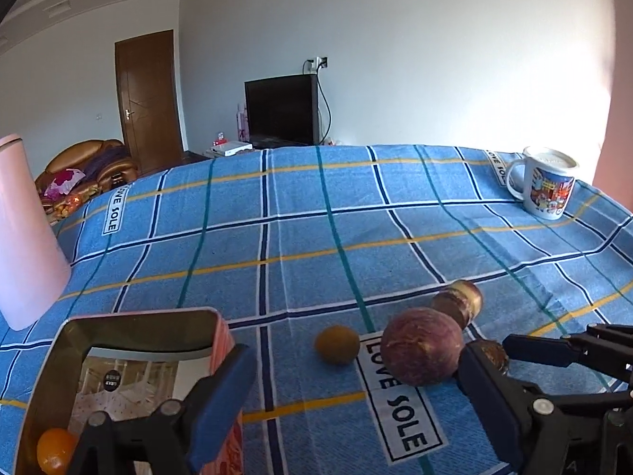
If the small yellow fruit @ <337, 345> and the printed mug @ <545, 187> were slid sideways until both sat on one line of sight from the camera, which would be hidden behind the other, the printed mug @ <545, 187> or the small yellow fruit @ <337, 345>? the printed mug
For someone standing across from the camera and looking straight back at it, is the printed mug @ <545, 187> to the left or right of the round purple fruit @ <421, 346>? left
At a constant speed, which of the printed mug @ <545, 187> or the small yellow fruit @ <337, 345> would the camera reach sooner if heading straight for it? the small yellow fruit
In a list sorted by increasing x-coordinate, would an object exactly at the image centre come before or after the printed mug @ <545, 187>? before
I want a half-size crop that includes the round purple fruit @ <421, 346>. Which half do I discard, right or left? left
